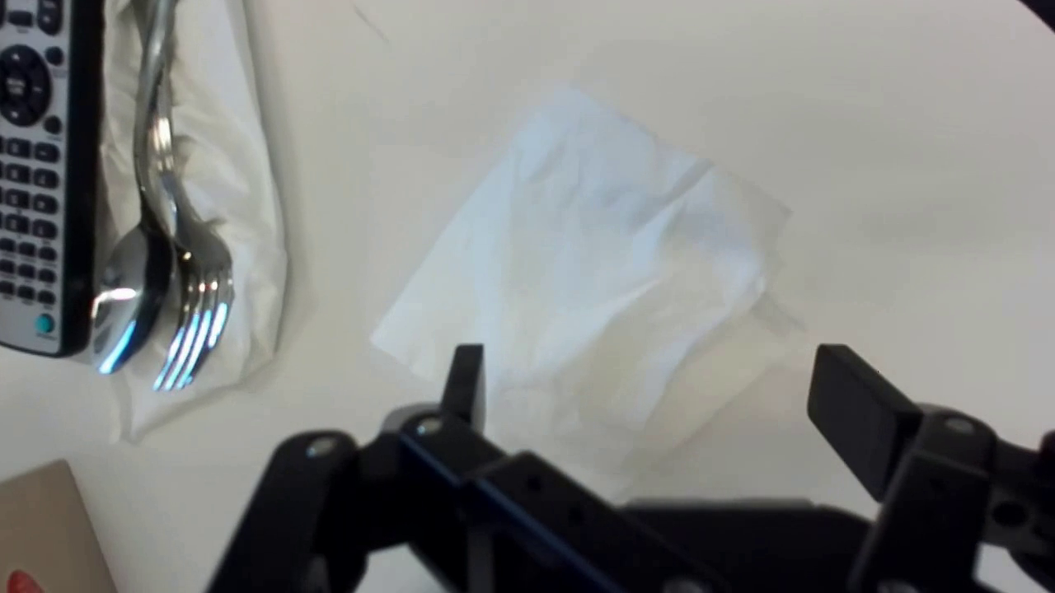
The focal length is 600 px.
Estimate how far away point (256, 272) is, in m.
0.224
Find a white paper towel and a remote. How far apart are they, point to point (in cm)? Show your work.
White paper towel: pixel (593, 247), depth ≈ 19.9 cm
Remote: pixel (38, 181), depth ≈ 22.7 cm
Offset in the image plane ≈ 20.7 cm
Depth offset = 22.7 − 19.9 = 2.8 cm
Distance = √(offset in the image plane² + depth offset²) = √(20.7² + 2.8²) = 20.9 cm
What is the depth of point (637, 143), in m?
0.192
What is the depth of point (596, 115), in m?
0.194
